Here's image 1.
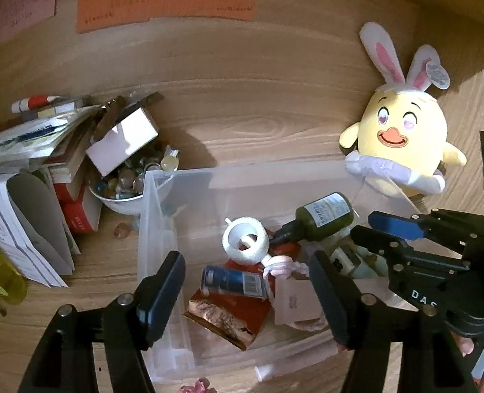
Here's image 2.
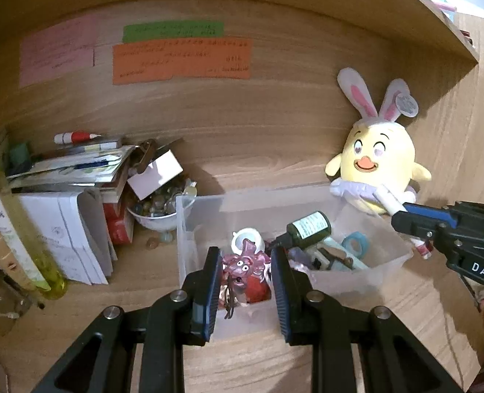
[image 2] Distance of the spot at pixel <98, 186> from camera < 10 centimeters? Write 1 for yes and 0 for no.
0
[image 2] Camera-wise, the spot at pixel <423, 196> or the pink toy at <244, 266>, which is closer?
pink toy at <244, 266>
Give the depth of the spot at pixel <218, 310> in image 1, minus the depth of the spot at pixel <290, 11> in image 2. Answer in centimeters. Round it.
-12
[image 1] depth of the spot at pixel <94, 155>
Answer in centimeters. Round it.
18
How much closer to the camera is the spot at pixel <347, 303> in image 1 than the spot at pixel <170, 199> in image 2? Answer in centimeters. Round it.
23
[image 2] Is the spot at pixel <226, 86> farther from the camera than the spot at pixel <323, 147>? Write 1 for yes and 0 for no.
0
